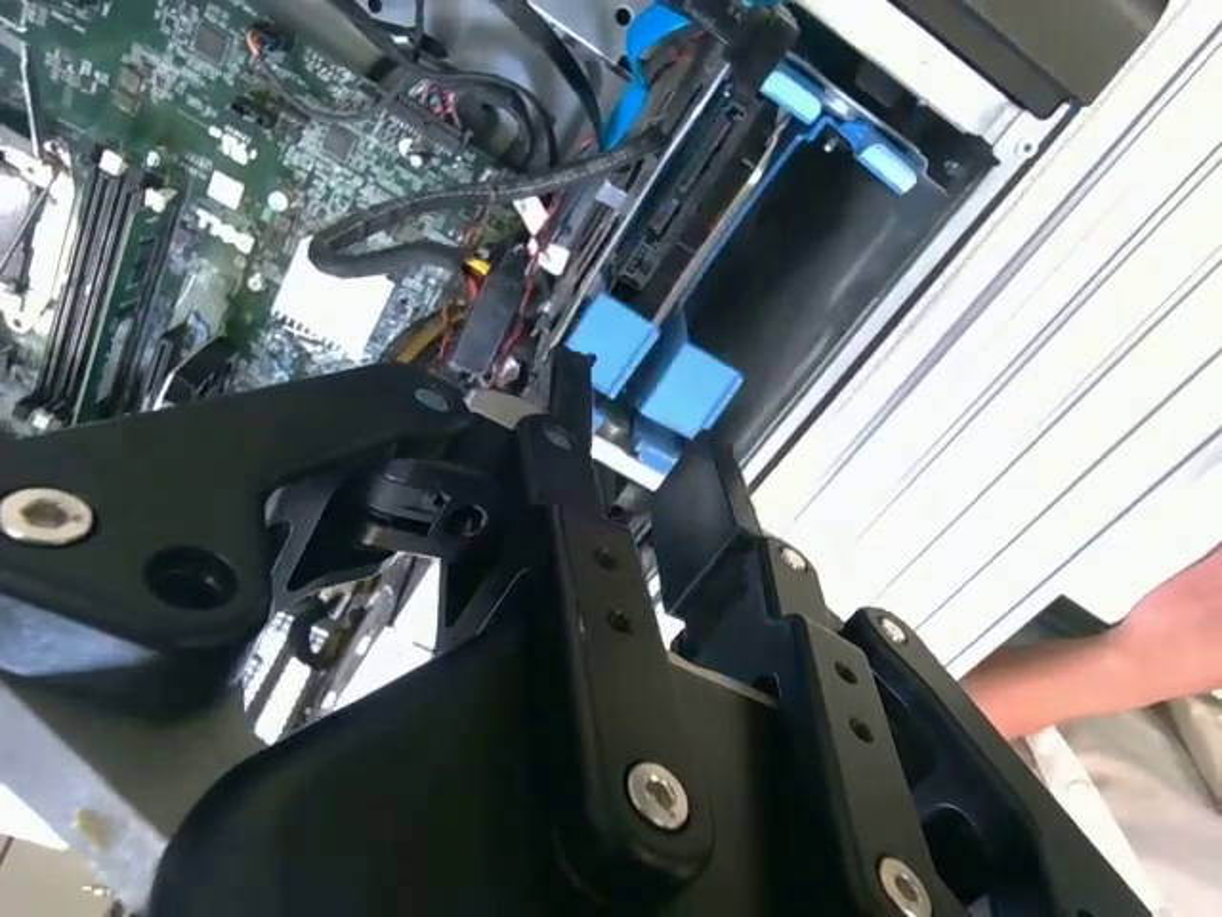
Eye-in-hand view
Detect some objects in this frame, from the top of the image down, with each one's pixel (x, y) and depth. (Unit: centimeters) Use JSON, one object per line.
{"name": "black cable", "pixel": [398, 83], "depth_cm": 30.8}
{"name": "blue plastic drive bracket", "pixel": [783, 86], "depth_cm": 18.2}
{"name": "green circuit board", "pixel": [174, 90], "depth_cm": 31.7}
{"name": "black cable", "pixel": [503, 94], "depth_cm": 31.2}
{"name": "blue plastic drive bracket", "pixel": [873, 151], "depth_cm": 18.9}
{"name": "black cable", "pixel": [331, 253], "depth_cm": 18.9}
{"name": "blue plastic drive bracket", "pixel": [617, 339], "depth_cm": 22.1}
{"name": "blue plastic drive bracket", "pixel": [688, 386], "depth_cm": 22.8}

